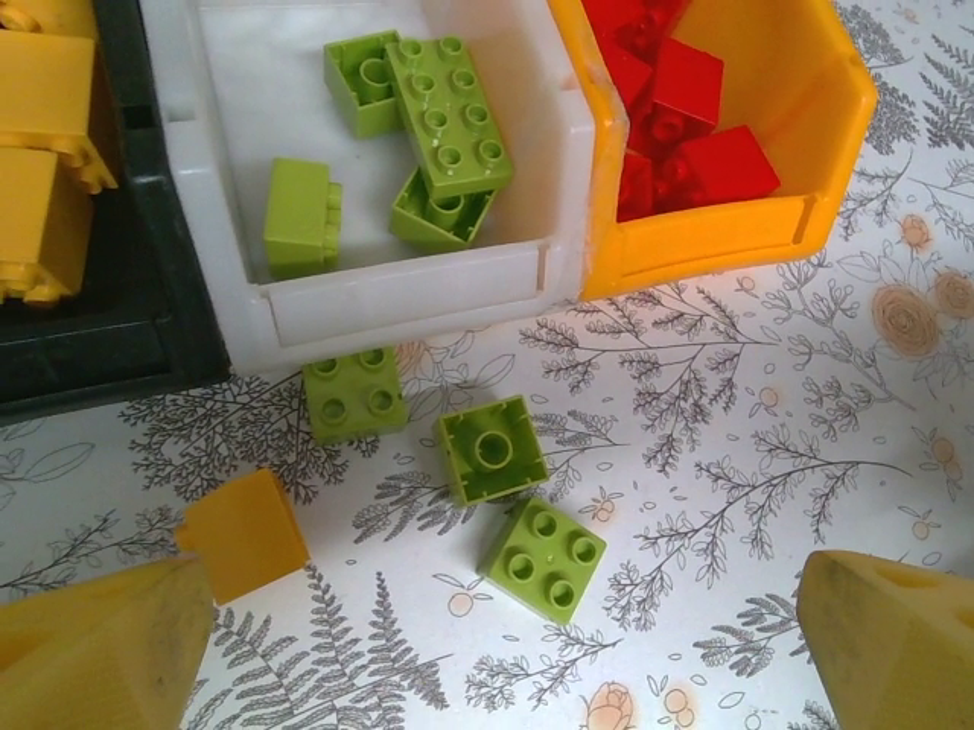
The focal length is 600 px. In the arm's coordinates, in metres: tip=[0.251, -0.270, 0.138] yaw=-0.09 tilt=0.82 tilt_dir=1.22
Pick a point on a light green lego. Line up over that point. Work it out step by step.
Light green lego: at (542, 558)
Going straight down, the gripper lands at: (409, 577)
Error right in the picture ≈ 0.042 m
Error up in the picture ≈ 0.005 m
Picture right, in the arm's axes = (cos(yaw), sin(yaw)) = (cos(-0.09), sin(-0.09)) = (0.996, -0.090)
Picture up, in the arm's axes = (-sin(yaw), cos(yaw)) = (0.090, 0.996)
Move = error right × picture right + error up × picture up = 0.042 × (0.996, -0.090) + 0.005 × (0.090, 0.996) = (0.042, 0.001) m
Goal = tip + move = (0.251, -0.270) + (0.042, 0.001) = (0.293, -0.269) m
Length of the move = √(0.042² + 0.001²) = 0.042 m
Lined up already (within 0.02 m)? 0.042 ≥ 0.02, so no
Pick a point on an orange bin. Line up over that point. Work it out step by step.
Orange bin: at (799, 87)
Going straight down, the gripper lands at: (409, 577)
Error right in the picture ≈ 0.143 m
Error up in the picture ≈ 0.186 m
Picture right, in the arm's axes = (cos(yaw), sin(yaw)) = (cos(-0.09), sin(-0.09)) = (0.996, -0.090)
Picture up, in the arm's axes = (-sin(yaw), cos(yaw)) = (0.090, 0.996)
Move = error right × picture right + error up × picture up = 0.143 × (0.996, -0.090) + 0.186 × (0.090, 0.996) = (0.159, 0.172) m
Goal = tip + move = (0.251, -0.270) + (0.159, 0.172) = (0.410, -0.098) m
Length of the move = √(0.159² + 0.172²) = 0.234 m
Lined up already (within 0.02 m)? 0.234 ≥ 0.02, so no
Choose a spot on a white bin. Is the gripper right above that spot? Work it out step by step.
White bin: at (245, 99)
Going straight down, the gripper lands at: (409, 577)
Error right in the picture ≈ -0.075 m
Error up in the picture ≈ 0.185 m
Picture right, in the arm's axes = (cos(yaw), sin(yaw)) = (cos(-0.09), sin(-0.09)) = (0.996, -0.090)
Picture up, in the arm's axes = (-sin(yaw), cos(yaw)) = (0.090, 0.996)
Move = error right × picture right + error up × picture up = -0.075 × (0.996, -0.090) + 0.185 × (0.090, 0.996) = (-0.058, 0.191) m
Goal = tip + move = (0.251, -0.270) + (-0.058, 0.191) = (0.193, -0.079) m
Length of the move = √((-0.058)² + 0.191²) = 0.200 m
Lined up (within 0.02 m)? 0.200 ≥ 0.02, so no
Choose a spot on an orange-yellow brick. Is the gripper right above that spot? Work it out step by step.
Orange-yellow brick: at (241, 528)
Going straight down, the gripper lands at: (409, 577)
Error right in the picture ≈ -0.052 m
Error up in the picture ≈ 0.013 m
Picture right, in the arm's axes = (cos(yaw), sin(yaw)) = (cos(-0.09), sin(-0.09)) = (0.996, -0.090)
Picture up, in the arm's axes = (-sin(yaw), cos(yaw)) = (0.090, 0.996)
Move = error right × picture right + error up × picture up = -0.052 × (0.996, -0.090) + 0.013 × (0.090, 0.996) = (-0.051, 0.018) m
Goal = tip + move = (0.251, -0.270) + (-0.051, 0.018) = (0.200, -0.252) m
Length of the move = √((-0.051)² + 0.018²) = 0.054 m
Lined up (within 0.02 m)? 0.054 ≥ 0.02, so no
